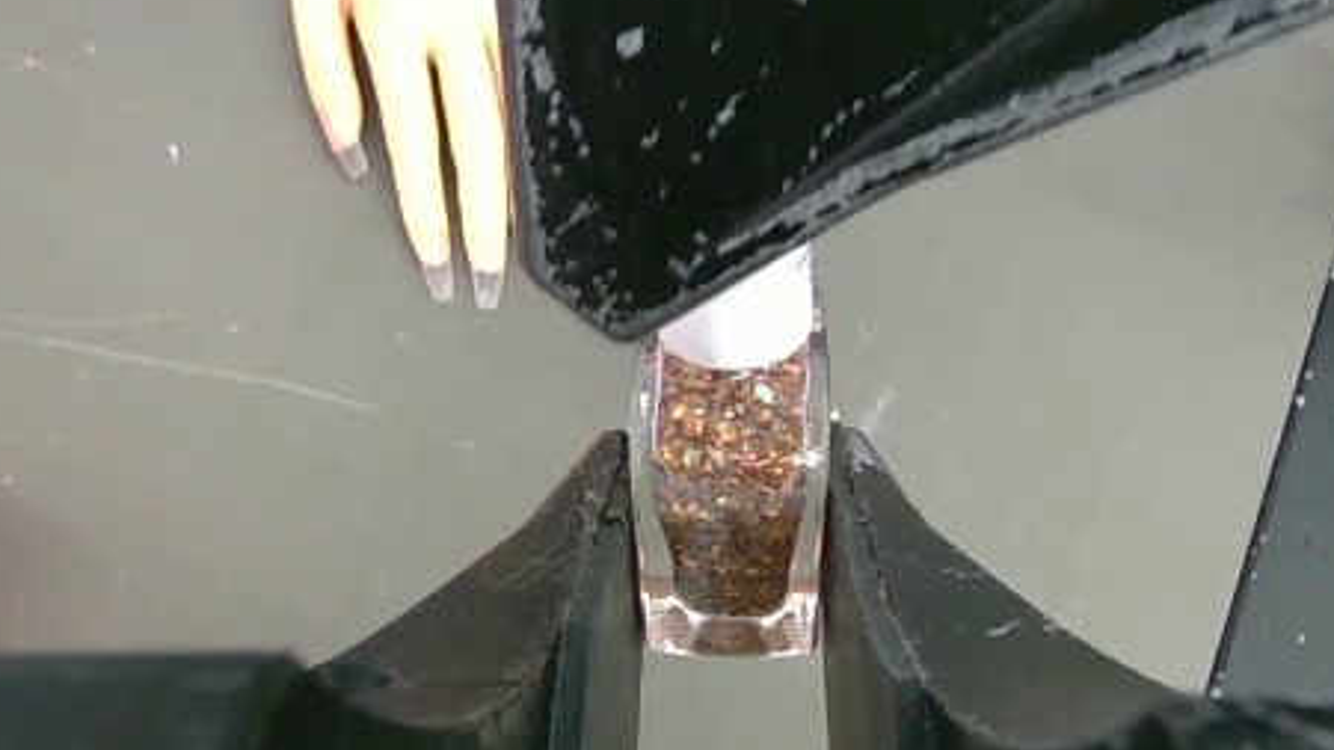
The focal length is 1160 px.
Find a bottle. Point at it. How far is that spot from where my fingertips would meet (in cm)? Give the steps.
Where the fingertips would meet: pixel (734, 459), depth ~ 14.9 cm
Bottle: pixel (733, 380), depth ~ 11.4 cm
Forward = object depth - fingertip depth = 11.4 - 14.9 = -3.5 cm
Right of the fingertips ~ 0.0 cm
Down from the fingertips ~ -1.2 cm
Distance = sqrt(forward**2 + right**2 + down**2) = sqrt((-3.5)**2 + 0.0**2 + (-1.2)**2) = 3.7 cm
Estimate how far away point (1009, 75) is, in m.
0.07
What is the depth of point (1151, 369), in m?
0.38
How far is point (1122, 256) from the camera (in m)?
0.40
